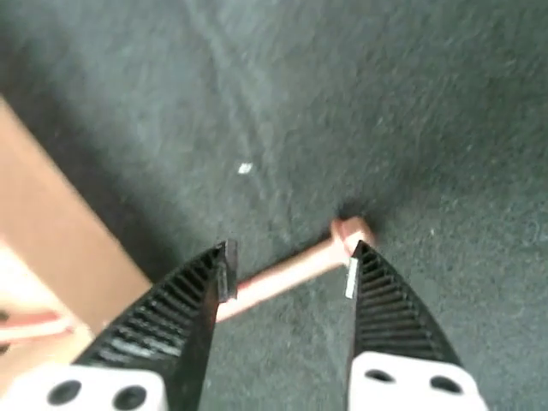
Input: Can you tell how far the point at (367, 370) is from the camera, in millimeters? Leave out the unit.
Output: 78
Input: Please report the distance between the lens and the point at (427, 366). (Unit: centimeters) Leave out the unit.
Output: 7.8
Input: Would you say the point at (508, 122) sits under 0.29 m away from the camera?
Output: Yes
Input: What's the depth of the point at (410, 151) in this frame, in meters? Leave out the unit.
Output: 0.131
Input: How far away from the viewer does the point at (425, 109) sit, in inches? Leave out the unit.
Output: 4.9
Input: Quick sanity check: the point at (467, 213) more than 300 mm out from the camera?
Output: No
